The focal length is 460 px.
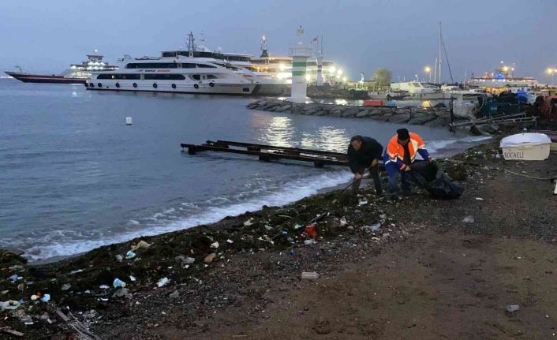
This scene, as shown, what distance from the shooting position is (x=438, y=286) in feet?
16.1

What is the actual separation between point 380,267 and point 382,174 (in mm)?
7961

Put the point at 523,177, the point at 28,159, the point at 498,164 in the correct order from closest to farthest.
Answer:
the point at 523,177 < the point at 498,164 < the point at 28,159

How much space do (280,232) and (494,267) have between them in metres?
2.95

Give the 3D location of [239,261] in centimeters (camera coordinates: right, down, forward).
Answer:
(-50, 117, 580)

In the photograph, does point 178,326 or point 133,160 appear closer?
point 178,326

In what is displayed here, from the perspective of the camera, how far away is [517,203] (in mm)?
8359

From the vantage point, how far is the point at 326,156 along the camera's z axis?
17.3 metres

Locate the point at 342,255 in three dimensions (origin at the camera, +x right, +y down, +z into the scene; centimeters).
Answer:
(82, 111, 591)

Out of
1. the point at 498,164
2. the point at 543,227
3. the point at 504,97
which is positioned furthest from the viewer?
the point at 504,97

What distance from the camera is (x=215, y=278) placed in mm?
5230

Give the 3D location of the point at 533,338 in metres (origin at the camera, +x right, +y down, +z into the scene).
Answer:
(2.15, 1.42, 3.84)

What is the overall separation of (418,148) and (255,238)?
3848 millimetres

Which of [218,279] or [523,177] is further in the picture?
[523,177]

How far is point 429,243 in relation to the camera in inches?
250

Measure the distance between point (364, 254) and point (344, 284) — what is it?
1.04 m

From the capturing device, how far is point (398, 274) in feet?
17.4

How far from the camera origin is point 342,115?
42.1 metres

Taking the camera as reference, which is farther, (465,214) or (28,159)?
(28,159)

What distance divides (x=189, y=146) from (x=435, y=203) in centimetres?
1331

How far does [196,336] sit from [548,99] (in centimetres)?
2640

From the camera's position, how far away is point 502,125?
26188 millimetres

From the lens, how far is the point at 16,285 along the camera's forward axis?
199 inches
